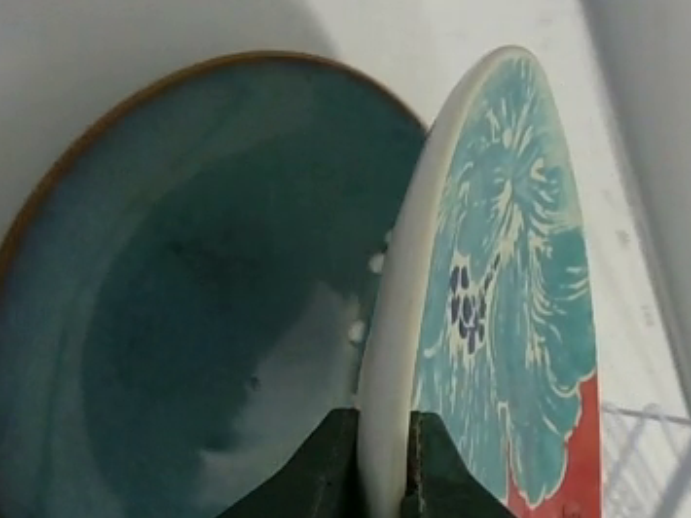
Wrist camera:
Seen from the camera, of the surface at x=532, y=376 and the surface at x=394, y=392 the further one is the surface at x=532, y=376.
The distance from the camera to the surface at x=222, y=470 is 26.4 cm.
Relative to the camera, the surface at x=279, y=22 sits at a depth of 28.8 cm.
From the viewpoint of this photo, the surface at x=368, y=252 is 30.2 cm away.
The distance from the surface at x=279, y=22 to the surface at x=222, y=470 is 16.2 cm.
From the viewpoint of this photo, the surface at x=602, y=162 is 46.4 cm away.
